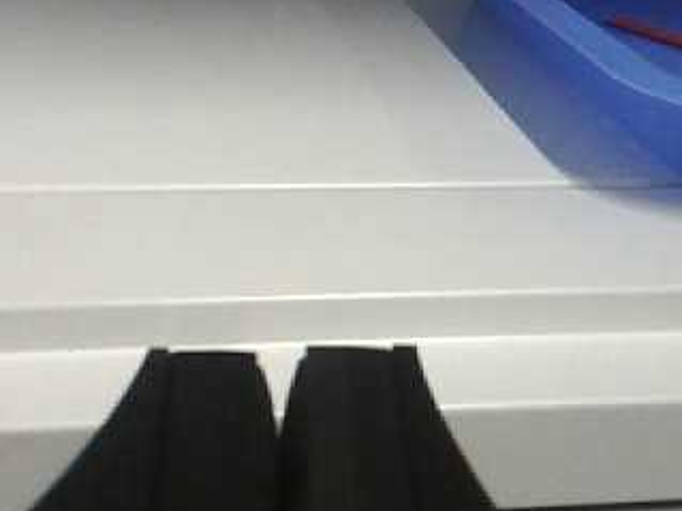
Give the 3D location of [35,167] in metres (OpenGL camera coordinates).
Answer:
(-0.079, 0.022, -0.269)

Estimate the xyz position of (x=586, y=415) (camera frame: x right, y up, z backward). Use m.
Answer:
(0.046, -0.030, -0.205)

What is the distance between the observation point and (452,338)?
21.6 cm

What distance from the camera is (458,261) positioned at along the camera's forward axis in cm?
24.0

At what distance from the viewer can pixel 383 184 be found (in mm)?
274

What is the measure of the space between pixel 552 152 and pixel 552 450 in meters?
0.115

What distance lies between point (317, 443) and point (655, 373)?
13.6 cm

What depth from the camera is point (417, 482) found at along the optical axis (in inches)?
3.61

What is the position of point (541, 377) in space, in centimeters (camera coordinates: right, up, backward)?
(3.9, -2.3, -21.0)

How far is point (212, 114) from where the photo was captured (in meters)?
0.314

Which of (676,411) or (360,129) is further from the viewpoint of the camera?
(360,129)

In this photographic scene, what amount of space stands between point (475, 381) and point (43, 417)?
0.080 m

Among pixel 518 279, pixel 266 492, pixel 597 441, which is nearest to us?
pixel 266 492

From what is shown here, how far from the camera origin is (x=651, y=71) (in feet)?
0.892

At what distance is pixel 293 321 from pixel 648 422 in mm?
70

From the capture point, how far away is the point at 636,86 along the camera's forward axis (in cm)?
26.3

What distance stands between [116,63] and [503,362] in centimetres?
19.6

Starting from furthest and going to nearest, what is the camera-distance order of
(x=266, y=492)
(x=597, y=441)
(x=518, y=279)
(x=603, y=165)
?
(x=603, y=165) > (x=518, y=279) > (x=597, y=441) > (x=266, y=492)

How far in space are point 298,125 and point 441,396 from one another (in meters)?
0.127

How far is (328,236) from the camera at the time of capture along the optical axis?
0.808 ft

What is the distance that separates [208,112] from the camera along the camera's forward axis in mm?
316

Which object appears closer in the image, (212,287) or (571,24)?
(212,287)
